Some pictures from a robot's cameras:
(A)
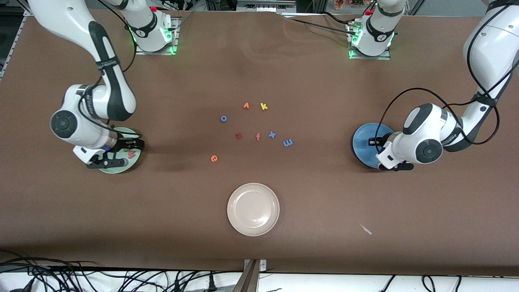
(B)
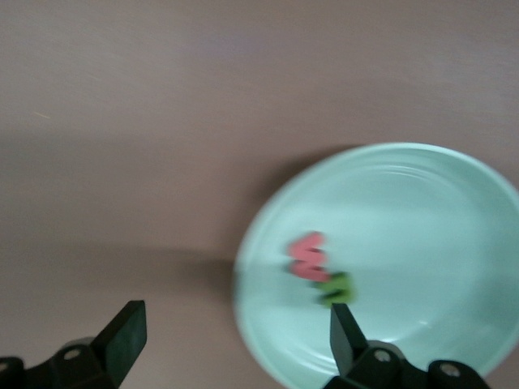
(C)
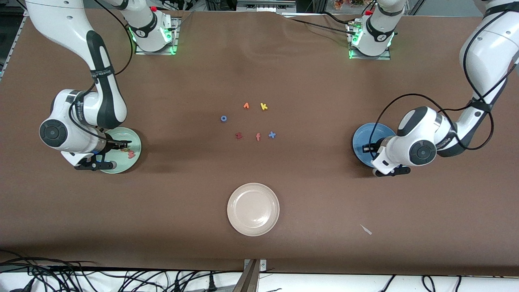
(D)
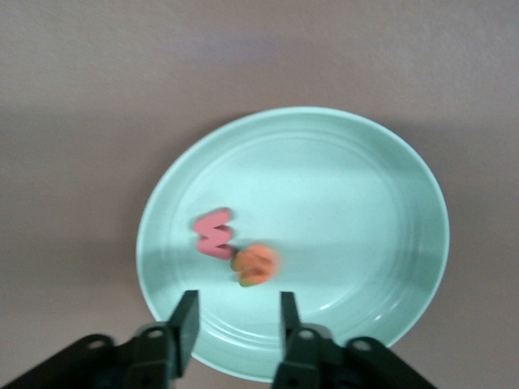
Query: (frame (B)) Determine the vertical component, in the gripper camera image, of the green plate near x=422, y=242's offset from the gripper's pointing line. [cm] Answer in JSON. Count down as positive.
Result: {"down_cm": -1.9}
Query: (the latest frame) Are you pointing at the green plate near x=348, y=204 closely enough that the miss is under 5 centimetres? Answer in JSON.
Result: {"value": false}
